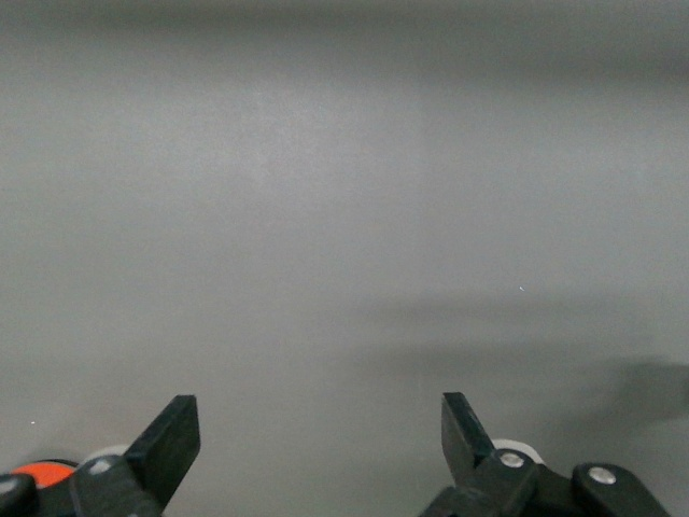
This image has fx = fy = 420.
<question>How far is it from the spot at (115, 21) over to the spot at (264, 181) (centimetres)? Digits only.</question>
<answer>27.2</answer>
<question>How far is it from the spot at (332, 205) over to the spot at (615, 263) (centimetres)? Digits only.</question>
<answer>39.0</answer>
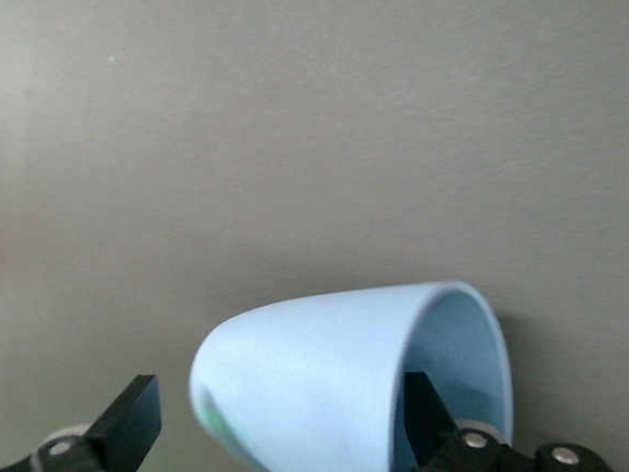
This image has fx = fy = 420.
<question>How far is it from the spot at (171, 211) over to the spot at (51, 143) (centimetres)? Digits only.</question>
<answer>17.9</answer>
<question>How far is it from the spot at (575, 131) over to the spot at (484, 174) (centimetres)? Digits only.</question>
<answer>3.2</answer>
